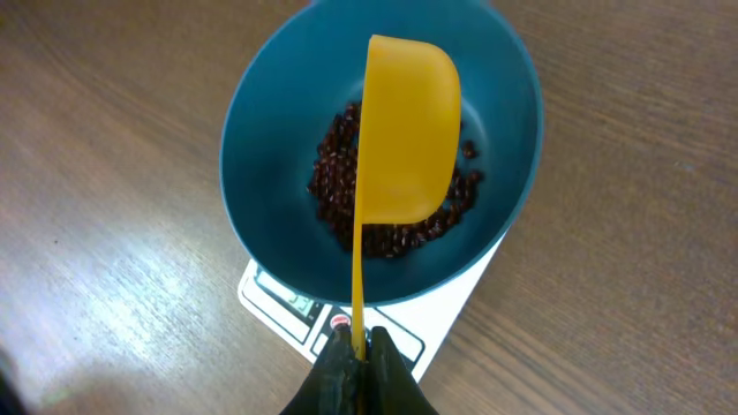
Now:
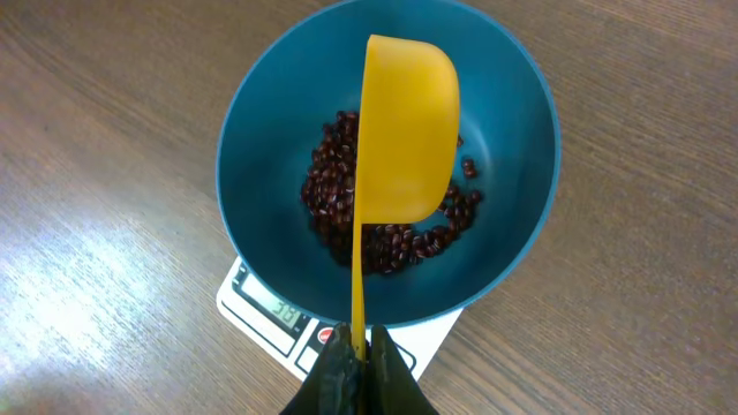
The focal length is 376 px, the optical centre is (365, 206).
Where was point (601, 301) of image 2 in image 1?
[620, 280]
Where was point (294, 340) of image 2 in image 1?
[309, 328]
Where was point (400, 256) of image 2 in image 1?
[402, 241]
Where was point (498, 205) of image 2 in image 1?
[497, 184]
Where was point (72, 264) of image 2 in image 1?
[115, 264]
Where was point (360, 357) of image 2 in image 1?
on the gripper
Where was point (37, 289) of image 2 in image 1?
[89, 288]
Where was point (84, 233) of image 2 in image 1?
[125, 236]
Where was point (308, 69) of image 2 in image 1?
[304, 65]
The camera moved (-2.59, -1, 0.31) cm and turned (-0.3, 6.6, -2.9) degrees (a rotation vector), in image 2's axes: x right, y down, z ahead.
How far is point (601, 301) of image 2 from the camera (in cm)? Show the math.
Match in image 1: (620, 280)
Lens distortion: small
Corrected for the turn = (620, 280) rotated by (0.3, -6.6, 2.9) degrees = (557, 284)
Disparity in x = 557 - 601 = -44 px
Pixels from centre = 557 - 365 = 192 px
Depth = (focal length * move right - pixels from centre * move ahead) / disparity = (376 * (-2.59) - 192 * 0.31) / (-44) = (-973.84 - 59.52) / (-44) = -1033.36 / (-44) = 23.5 cm
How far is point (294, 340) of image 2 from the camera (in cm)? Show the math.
Match in image 1: (309, 328)
Lens distortion: small
Corrected for the turn = (309, 328) rotated by (0.3, -6.6, 2.9) degrees = (258, 325)
Disparity in x = 258 - 294 = -36 px
Pixels from centre = 258 - 365 = -107 px
Depth = (focal length * move right - pixels from centre * move ahead) / disparity = (376 * (-2.59) - (-107) * 0.31) / (-36) = (-973.84 - (-33.17)) / (-36) = -940.67 / (-36) = 26.1 cm
